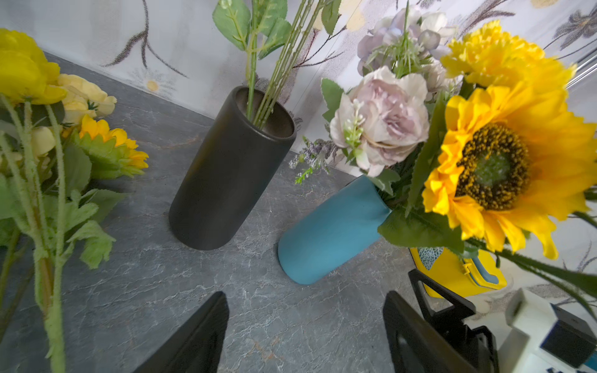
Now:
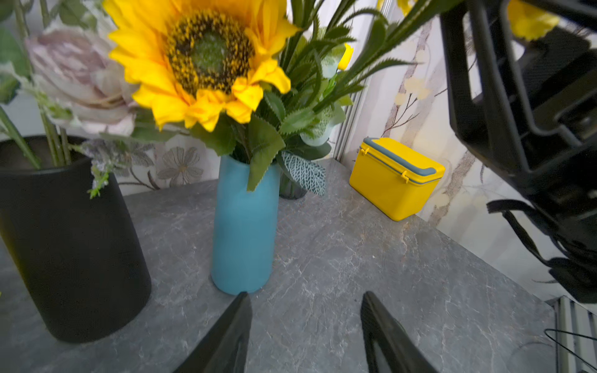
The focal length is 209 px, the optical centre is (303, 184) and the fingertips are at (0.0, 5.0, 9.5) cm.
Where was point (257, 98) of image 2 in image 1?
[519, 245]
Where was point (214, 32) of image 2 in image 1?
[509, 157]
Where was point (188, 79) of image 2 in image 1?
[464, 180]
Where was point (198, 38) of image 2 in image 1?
[494, 154]
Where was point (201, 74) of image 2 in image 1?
[476, 184]
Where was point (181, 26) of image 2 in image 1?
[488, 138]
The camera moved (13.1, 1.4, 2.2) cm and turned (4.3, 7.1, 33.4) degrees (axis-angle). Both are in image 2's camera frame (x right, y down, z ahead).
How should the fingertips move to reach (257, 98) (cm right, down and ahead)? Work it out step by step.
In image 1: (519, 245)
Lens distortion: small
Without the rotation = (519, 245) rotated by (-4.3, -7.1, -33.4) degrees = (475, 144)
Parallax in x = 475 - 257 = 218 px
Pixels from centre = 475 - 303 = 172 px
Depth = (focal length * move right - pixels from centre * move ahead) / parallax = (209 * 13.1 - 172 * 2.2) / 218 = (2737.9 - 378.4) / 218 = 2359.5 / 218 = 10.8 cm
Right of the camera ~ -2.4 cm
Down from the camera ~ -4.2 cm
From the fingertips = (right, down, depth) - fingertips = (-2.4, -4.2, 10.8) - (0.0, 5.0, 9.5) = (-2.4, -9.2, 1.3) cm
If I closed now, would that point be between the fingertips? no
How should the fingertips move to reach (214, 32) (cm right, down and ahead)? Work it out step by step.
In image 1: (509, 157)
Lens distortion: small
Without the rotation = (509, 157) rotated by (-4.3, -7.1, -33.4) degrees = (423, 85)
Parallax in x = 423 - 214 = 209 px
Pixels from centre = 423 - 303 = 120 px
Depth = (focal length * move right - pixels from centre * move ahead) / parallax = (209 * 13.1 - 120 * 2.2) / 209 = (2737.9 - 264) / 209 = 2473.9 / 209 = 11.8 cm
Right of the camera ~ -5.1 cm
Down from the camera ~ -8.0 cm
From the fingertips = (right, down, depth) - fingertips = (-5.1, -8.0, 11.8) - (0.0, 5.0, 9.5) = (-5.1, -13.0, 2.3) cm
If I closed now, would that point be between the fingertips? no
